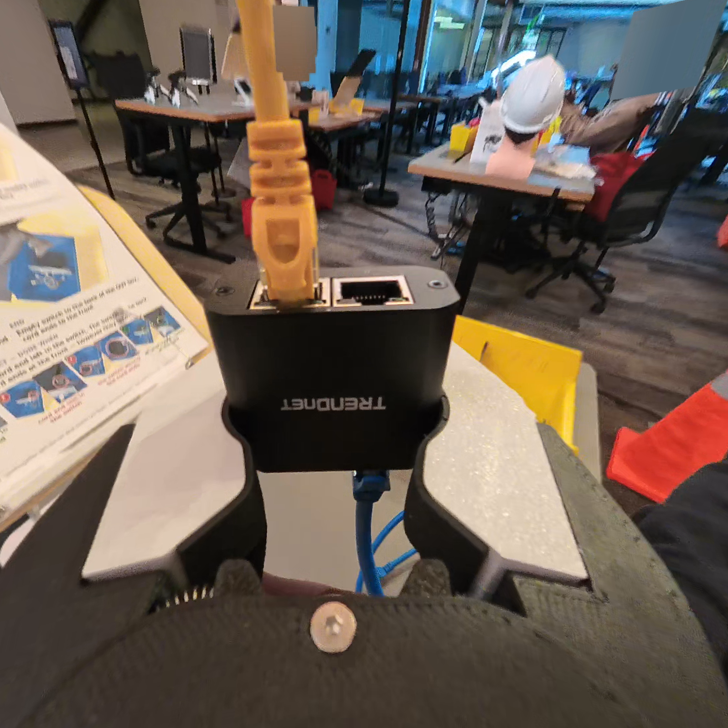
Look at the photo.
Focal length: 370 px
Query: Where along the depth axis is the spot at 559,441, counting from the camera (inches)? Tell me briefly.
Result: The distance from the camera to the spot at 559,441 is 3.4 inches.
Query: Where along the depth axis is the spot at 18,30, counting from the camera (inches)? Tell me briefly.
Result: The distance from the camera to the spot at 18,30 is 183.2 inches.
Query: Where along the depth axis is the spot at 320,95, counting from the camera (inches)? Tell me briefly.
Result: The distance from the camera to the spot at 320,95 is 121.9 inches.
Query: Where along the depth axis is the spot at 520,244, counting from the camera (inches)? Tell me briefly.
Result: The distance from the camera to the spot at 520,244 is 113.0 inches.
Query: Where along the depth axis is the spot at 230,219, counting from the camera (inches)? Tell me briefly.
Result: The distance from the camera to the spot at 230,219 is 123.3 inches.
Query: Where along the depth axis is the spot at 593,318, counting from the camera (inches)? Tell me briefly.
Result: The distance from the camera to the spot at 593,318 is 93.9 inches.
